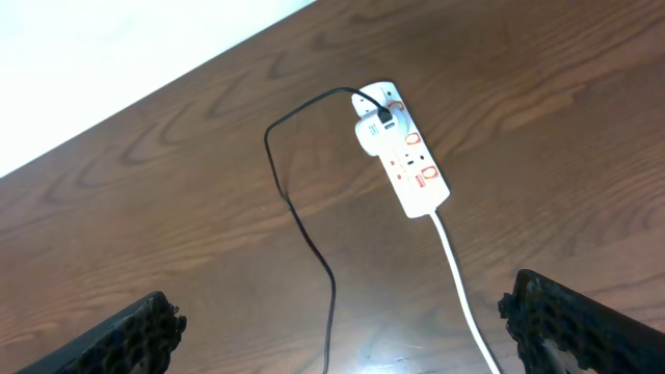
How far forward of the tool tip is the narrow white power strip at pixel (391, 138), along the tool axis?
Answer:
Approx. 371 millimetres.
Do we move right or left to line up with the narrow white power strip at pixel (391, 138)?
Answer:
Right.
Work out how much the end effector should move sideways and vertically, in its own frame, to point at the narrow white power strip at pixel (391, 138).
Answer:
81 millimetres right / 61 millimetres down.
